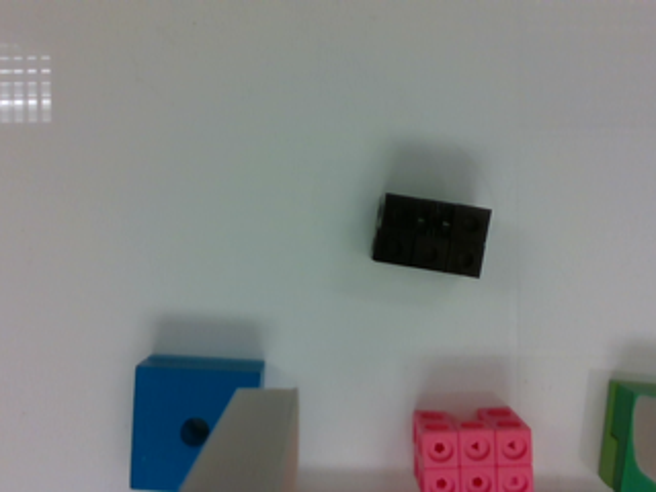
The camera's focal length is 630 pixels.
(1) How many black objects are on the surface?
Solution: There is one black object on the surface.
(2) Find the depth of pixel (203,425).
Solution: 13.7 in
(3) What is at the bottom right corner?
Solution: It is a green object with a pale face, partly cut off by the edge of the picture.
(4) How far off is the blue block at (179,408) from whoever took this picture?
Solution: 13.4 in
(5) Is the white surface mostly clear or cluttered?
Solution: Mostly clear
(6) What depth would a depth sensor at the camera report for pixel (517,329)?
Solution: 14.7 in
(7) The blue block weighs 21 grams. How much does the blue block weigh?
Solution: The blue block weighs 21 grams.
